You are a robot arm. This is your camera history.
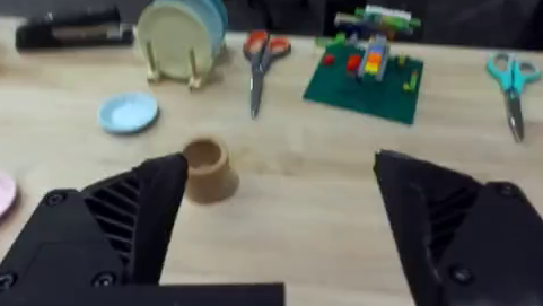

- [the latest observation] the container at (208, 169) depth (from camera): 0.44 meters.
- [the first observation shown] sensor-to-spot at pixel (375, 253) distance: 0.44 meters.
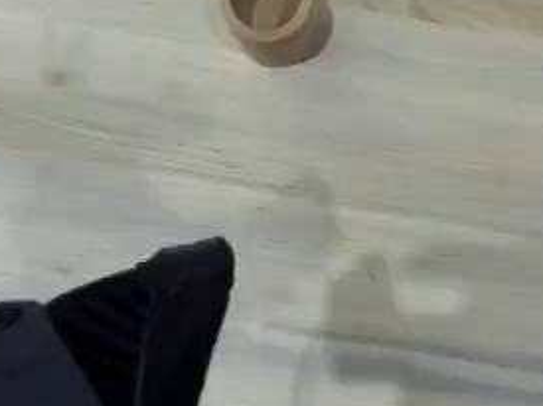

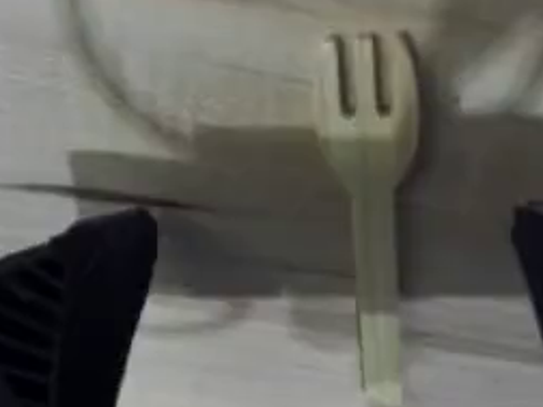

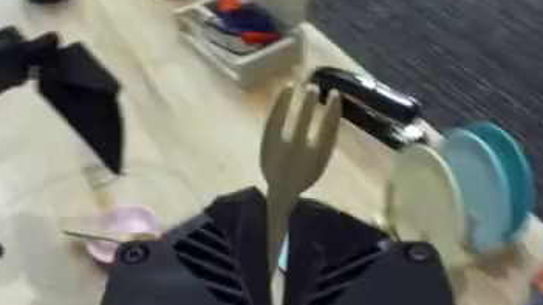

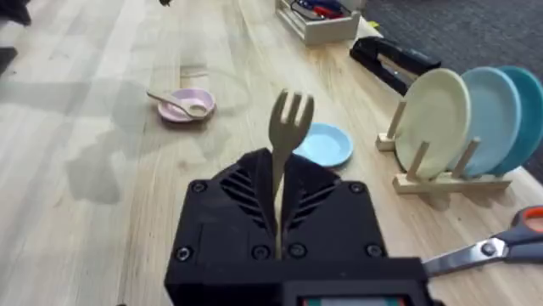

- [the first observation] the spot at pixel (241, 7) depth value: 2.45 meters.
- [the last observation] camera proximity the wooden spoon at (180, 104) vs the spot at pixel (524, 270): The spot at pixel (524, 270).
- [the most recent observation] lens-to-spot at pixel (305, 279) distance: 0.10 meters.
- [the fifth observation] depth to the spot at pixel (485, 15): 2.94 meters.
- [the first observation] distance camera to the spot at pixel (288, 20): 2.35 meters.
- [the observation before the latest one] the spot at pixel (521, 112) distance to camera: 2.01 meters.
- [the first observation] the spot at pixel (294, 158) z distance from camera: 0.53 meters.
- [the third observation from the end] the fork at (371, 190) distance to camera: 0.20 meters.
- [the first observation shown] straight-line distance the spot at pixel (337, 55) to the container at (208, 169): 0.34 meters.
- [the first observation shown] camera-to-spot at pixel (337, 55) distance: 0.67 meters.
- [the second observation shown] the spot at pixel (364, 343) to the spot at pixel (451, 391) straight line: 0.07 meters.
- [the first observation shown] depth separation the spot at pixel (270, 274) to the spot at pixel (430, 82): 0.21 meters.
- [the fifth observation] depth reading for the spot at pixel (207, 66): 0.54 meters.
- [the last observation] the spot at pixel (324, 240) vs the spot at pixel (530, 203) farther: The spot at pixel (530, 203).
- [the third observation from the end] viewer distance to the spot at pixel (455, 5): 0.18 meters.
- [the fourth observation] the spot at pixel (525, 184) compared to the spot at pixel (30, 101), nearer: The spot at pixel (525, 184).
